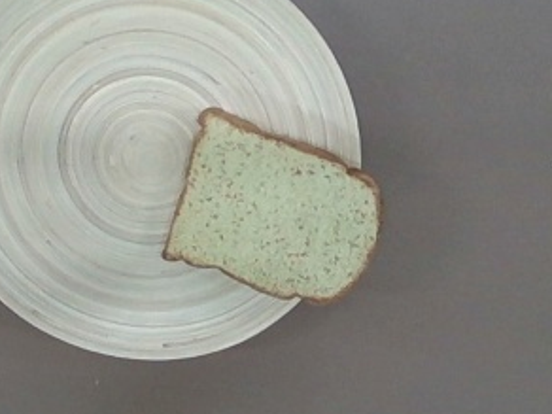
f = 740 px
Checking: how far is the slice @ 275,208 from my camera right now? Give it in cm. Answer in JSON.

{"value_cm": 51.4}

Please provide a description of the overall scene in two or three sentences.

A slice of bread with a brown crust and a pale, speckled interior rests on a round, whitish plate marked with concentric rings. The slice extends slightly beyond the right edge of the plate. The plate sits on a plain grey surface.

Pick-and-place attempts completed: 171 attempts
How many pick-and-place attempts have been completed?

171 attempts

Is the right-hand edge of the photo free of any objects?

Yes, only the bare surface is visible there.

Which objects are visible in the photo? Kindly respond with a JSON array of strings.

["slice of bread", "round plate"]

